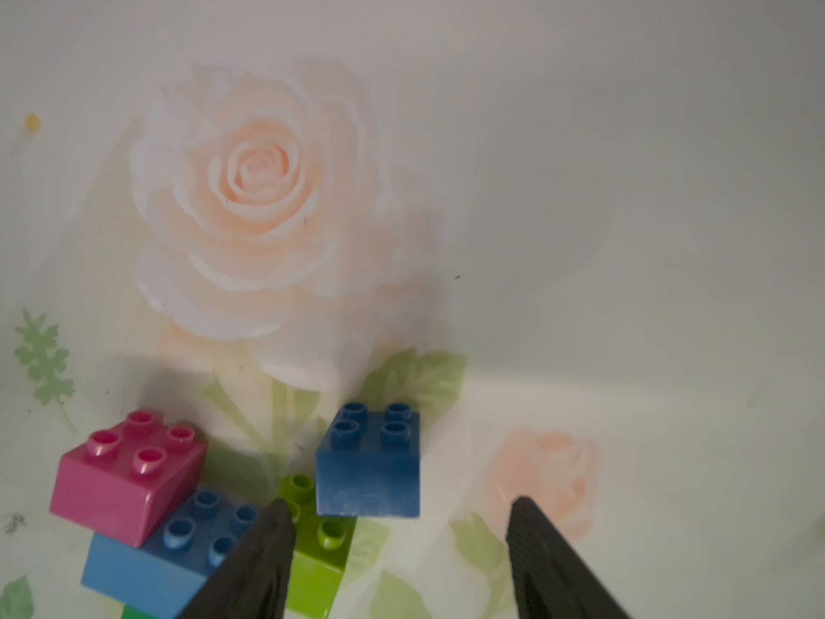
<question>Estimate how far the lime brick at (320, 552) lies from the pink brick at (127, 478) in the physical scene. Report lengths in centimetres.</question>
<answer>It comes to 7.1 cm.</answer>
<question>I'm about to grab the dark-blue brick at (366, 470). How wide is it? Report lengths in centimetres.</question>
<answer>It measures about 3.2 cm.</answer>
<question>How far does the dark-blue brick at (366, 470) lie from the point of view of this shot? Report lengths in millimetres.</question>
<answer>Roughly 115 mm.</answer>
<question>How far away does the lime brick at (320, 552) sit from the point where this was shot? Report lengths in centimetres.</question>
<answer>Around 13.0 cm.</answer>
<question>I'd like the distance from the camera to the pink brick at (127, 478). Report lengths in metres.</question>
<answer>The camera is 0.131 m from the pink brick at (127, 478).</answer>
